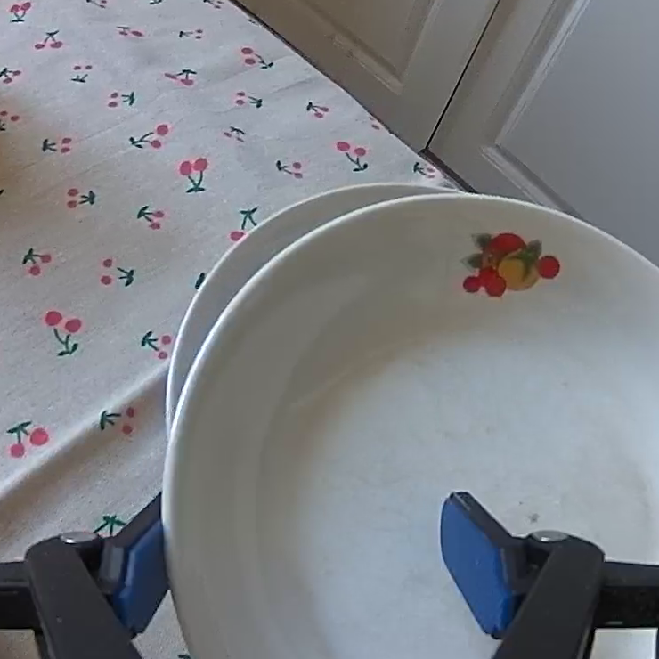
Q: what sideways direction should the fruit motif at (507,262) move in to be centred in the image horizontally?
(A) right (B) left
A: (B) left
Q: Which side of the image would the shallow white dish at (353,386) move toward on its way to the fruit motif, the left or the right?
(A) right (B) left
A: (A) right
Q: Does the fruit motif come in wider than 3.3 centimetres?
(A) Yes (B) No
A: (B) No
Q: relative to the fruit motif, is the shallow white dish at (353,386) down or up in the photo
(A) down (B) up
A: (A) down
